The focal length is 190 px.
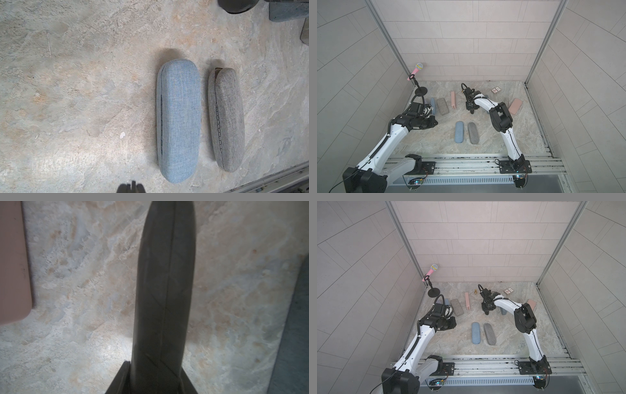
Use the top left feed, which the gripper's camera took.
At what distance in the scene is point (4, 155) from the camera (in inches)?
6.92

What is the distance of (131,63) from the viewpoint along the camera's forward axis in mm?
237

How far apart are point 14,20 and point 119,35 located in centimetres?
11.1

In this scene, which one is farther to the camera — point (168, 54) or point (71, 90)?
point (168, 54)

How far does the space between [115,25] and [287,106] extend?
0.42 metres

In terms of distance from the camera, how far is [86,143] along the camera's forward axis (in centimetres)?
22.0

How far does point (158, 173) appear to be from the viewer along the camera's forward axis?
0.935 feet

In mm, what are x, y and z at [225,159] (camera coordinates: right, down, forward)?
(108, 91, 313)

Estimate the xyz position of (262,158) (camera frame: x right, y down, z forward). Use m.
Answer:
(0.221, 0.119, 0.427)

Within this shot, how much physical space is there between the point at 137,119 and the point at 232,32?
0.22 metres

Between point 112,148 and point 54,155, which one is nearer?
point 54,155

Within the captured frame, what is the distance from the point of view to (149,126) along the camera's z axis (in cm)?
26.6

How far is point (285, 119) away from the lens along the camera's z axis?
45.5cm

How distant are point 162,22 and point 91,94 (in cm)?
13.2

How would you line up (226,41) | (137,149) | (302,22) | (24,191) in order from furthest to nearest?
1. (302,22)
2. (226,41)
3. (137,149)
4. (24,191)

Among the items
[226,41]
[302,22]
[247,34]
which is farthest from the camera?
[302,22]

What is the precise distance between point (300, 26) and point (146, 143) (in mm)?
420

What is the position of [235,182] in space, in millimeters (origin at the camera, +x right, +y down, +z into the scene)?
(152, 152, 389)

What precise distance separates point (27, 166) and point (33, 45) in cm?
12.0

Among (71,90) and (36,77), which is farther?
(71,90)

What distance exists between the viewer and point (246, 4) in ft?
0.93

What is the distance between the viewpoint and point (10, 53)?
0.17 m

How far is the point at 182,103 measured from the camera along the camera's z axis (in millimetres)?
245
